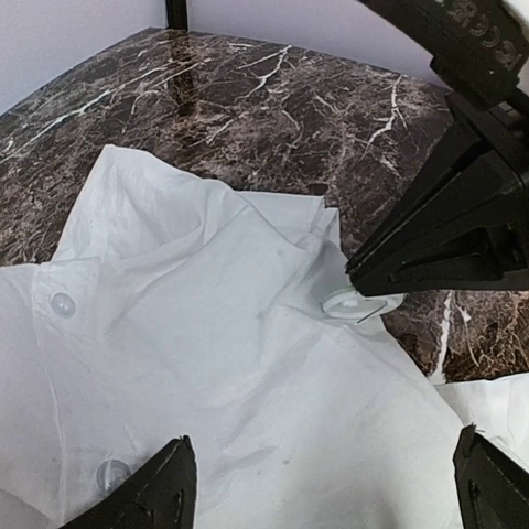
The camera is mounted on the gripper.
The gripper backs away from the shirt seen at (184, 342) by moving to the right.
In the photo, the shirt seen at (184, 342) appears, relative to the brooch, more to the left.
